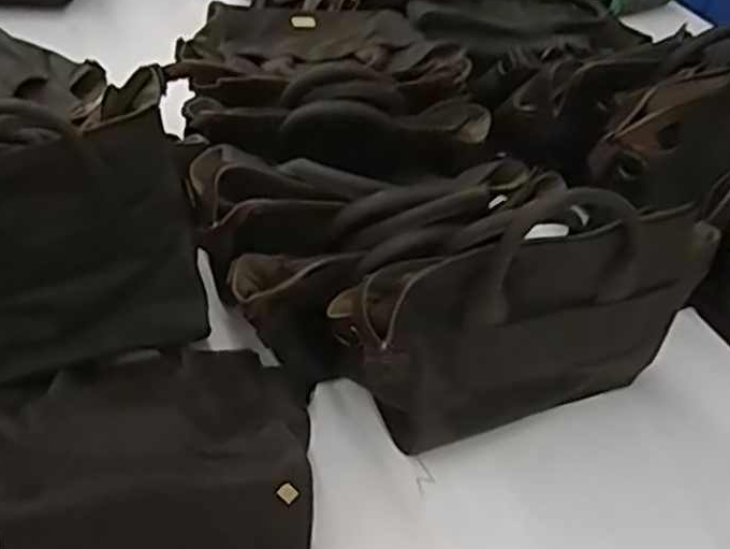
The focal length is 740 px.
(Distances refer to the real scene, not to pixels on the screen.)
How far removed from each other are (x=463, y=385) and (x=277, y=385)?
0.492 ft

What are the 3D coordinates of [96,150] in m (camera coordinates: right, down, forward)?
(-0.200, -0.091, 0.536)

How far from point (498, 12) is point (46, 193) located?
2.141 ft

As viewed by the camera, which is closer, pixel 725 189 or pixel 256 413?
pixel 256 413

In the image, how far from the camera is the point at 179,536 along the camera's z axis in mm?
493

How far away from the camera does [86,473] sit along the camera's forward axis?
46.7cm

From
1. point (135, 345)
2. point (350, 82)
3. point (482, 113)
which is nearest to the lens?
point (135, 345)

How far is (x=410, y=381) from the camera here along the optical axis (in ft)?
1.869

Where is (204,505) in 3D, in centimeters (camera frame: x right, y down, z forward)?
(-10.8, 15.5, 47.7)

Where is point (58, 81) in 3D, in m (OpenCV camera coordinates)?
(-0.348, -0.218, 0.821)

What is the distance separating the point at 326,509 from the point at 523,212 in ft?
0.879

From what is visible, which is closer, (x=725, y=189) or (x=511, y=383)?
(x=511, y=383)

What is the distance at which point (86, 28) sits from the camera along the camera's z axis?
1.170m

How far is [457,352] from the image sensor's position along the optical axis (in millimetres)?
578

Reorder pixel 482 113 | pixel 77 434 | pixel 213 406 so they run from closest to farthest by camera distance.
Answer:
pixel 77 434 → pixel 213 406 → pixel 482 113

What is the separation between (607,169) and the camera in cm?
72.8

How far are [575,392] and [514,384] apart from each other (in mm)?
88

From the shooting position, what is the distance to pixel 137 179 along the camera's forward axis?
571mm

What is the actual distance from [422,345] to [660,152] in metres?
0.305

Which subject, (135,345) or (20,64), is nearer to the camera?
(135,345)

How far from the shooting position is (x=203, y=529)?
0.493m

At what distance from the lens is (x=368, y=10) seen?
95.3cm

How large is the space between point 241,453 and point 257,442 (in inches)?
0.72
